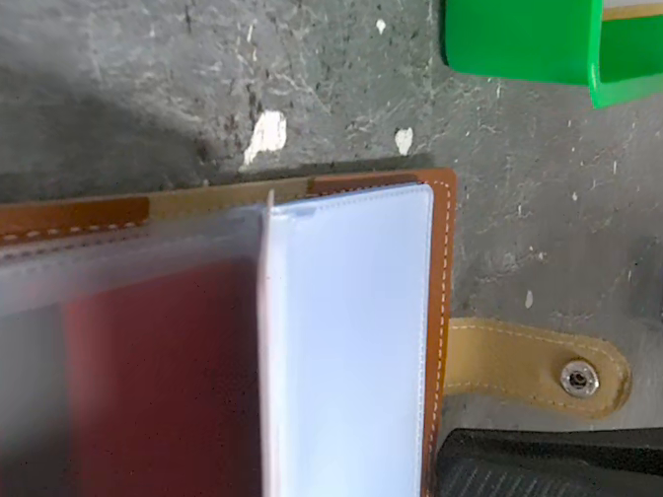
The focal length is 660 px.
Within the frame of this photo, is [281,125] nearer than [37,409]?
No

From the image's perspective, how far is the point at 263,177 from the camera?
0.128 metres

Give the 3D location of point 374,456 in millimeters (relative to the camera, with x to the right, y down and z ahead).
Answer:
(9, 46, 156)

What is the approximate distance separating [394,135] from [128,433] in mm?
98

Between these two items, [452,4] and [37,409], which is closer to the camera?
[37,409]

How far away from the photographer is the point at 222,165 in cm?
11.9

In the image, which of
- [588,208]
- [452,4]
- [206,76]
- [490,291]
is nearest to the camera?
[206,76]

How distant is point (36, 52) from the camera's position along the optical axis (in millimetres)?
89

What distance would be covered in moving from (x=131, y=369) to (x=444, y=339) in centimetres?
10.8

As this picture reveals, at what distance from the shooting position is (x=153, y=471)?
0.326 ft

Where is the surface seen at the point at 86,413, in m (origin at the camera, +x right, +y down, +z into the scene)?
(-0.035, 0.022, 0.089)

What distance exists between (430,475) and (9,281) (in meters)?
0.139

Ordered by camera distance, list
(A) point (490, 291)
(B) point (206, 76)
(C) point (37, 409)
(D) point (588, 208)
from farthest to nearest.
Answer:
1. (D) point (588, 208)
2. (A) point (490, 291)
3. (B) point (206, 76)
4. (C) point (37, 409)

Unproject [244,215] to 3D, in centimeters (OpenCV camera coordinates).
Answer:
(-1.5, -0.5, 11.2)

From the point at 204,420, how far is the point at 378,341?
0.056 metres

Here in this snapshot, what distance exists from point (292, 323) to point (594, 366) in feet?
0.307

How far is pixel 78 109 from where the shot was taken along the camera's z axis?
94 millimetres

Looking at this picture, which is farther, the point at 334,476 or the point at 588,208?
the point at 588,208

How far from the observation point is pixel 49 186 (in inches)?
3.61

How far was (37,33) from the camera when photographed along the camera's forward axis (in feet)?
0.291

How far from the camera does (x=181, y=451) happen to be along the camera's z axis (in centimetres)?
10.4

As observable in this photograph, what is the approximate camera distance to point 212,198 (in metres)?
0.112

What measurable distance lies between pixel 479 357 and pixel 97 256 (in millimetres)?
129
